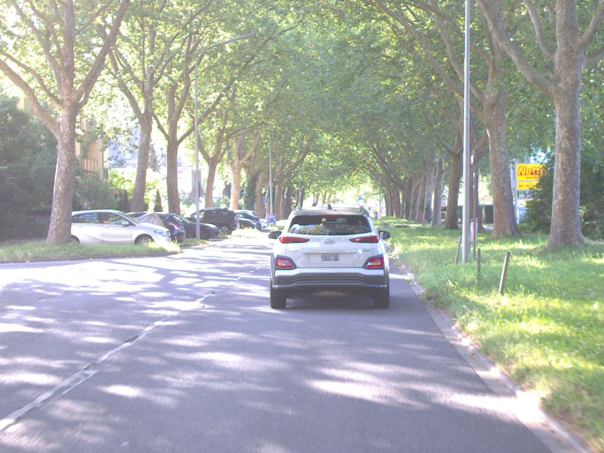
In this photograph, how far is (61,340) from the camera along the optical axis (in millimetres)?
14951

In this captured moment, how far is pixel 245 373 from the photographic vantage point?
11820 mm

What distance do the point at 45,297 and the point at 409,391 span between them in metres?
12.3

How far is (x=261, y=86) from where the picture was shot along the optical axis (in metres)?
76.7

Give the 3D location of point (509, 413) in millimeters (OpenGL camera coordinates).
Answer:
(1543, -1380, -9716)

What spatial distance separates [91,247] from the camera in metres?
41.1

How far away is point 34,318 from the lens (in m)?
17.8

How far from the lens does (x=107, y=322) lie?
17.2m

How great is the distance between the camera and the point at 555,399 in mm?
9862

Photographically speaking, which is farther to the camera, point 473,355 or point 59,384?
point 473,355

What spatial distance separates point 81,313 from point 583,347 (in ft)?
28.7

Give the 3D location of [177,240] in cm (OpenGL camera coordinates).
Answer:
(-440, -48, -4627)

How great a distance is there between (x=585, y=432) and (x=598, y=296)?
33.8 ft

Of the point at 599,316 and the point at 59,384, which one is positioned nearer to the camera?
the point at 59,384

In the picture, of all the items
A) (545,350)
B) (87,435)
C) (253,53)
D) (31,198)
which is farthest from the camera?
(253,53)

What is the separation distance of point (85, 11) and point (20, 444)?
3509 cm

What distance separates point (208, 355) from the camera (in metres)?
13.2

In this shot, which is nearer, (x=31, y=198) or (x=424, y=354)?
(x=424, y=354)

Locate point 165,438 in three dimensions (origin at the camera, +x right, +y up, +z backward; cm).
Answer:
(-89, -137, -850)

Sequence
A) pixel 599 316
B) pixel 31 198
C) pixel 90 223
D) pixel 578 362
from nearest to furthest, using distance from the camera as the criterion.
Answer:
pixel 578 362 < pixel 599 316 < pixel 90 223 < pixel 31 198

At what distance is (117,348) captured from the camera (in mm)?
14092

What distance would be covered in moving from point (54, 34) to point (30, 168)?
12.8 meters

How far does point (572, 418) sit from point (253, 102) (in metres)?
68.6
